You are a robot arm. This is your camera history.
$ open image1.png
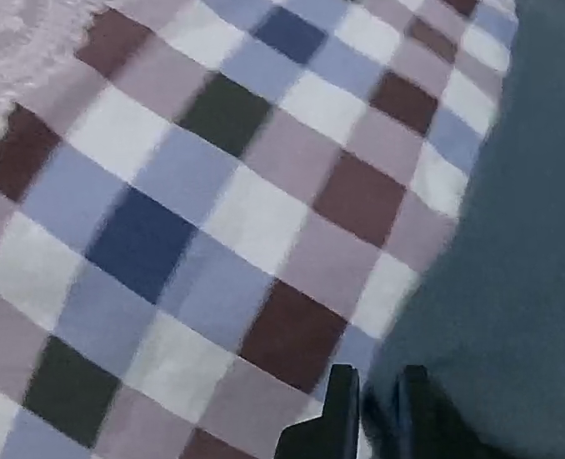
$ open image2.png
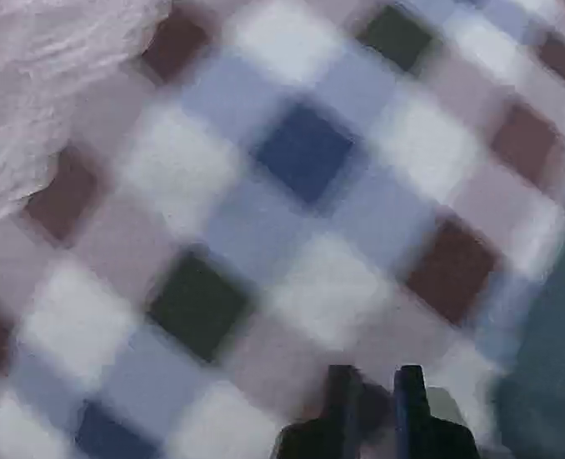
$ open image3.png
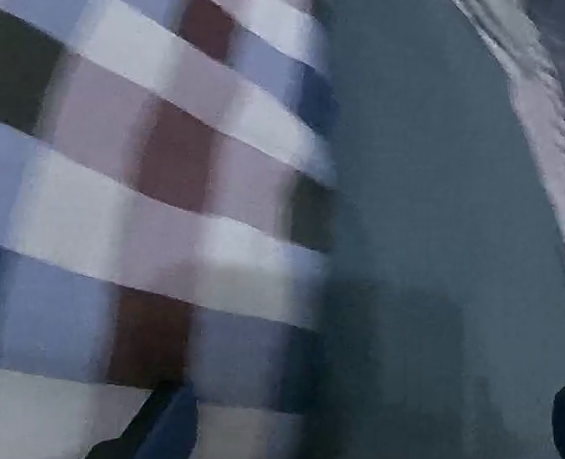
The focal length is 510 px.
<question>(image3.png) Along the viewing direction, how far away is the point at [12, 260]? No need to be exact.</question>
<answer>10 cm</answer>
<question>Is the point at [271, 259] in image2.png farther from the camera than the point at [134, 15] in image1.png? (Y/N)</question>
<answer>N</answer>
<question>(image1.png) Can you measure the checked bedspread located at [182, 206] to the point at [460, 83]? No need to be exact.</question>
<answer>13 cm</answer>
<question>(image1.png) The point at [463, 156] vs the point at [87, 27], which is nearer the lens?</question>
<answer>the point at [87, 27]</answer>
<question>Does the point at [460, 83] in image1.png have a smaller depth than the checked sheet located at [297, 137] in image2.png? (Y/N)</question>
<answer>N</answer>
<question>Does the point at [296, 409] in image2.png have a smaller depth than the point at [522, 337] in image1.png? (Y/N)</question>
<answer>Y</answer>
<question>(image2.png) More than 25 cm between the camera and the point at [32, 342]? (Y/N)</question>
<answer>N</answer>
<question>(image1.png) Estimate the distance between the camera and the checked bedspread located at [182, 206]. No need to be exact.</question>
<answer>14 cm</answer>
